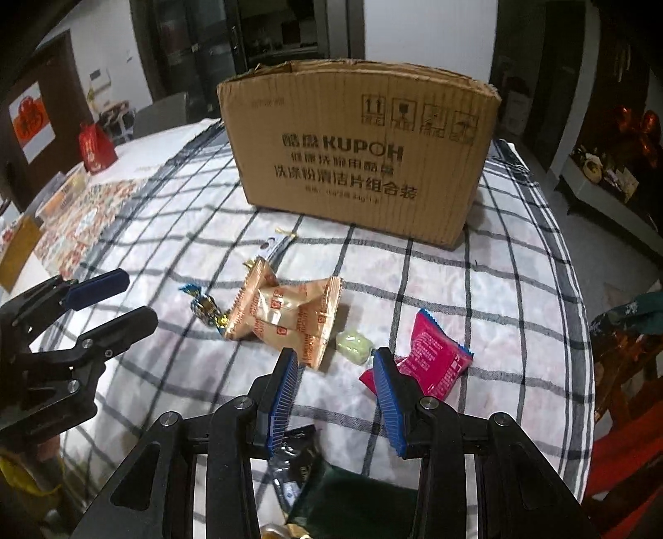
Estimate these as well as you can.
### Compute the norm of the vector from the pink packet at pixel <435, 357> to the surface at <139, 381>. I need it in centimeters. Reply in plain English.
The distance separating the pink packet at pixel <435, 357> and the surface at <139, 381> is roughly 24.9 centimetres.

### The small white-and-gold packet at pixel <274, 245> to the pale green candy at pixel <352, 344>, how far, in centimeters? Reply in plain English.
The segment joining the small white-and-gold packet at pixel <274, 245> and the pale green candy at pixel <352, 344> has a length of 12.1 centimetres.

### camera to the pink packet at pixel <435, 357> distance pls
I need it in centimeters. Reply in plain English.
The pink packet at pixel <435, 357> sits 15.4 centimetres from the camera.

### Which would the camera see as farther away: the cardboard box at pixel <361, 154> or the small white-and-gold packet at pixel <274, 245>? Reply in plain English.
As for the cardboard box at pixel <361, 154> and the small white-and-gold packet at pixel <274, 245>, the farther away is the small white-and-gold packet.

